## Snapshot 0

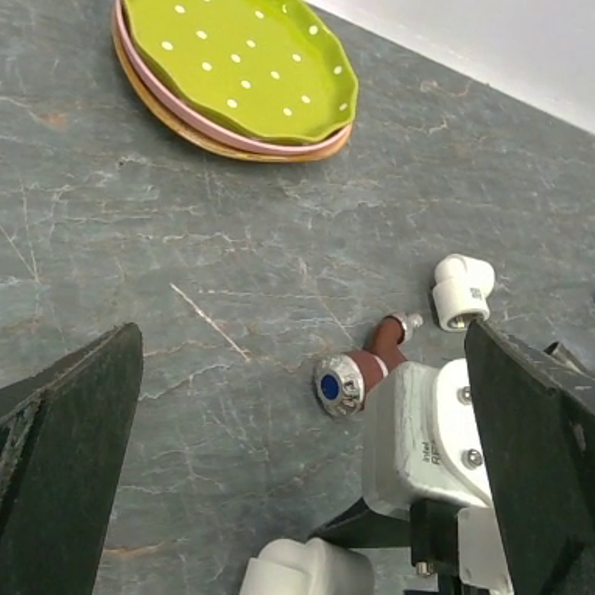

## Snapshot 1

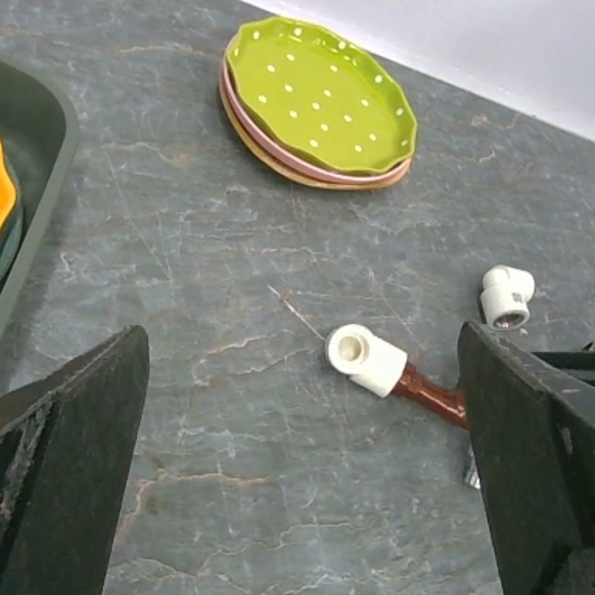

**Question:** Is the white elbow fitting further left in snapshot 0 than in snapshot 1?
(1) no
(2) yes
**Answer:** (1) no

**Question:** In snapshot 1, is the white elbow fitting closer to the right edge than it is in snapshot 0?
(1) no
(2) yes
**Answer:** (1) no

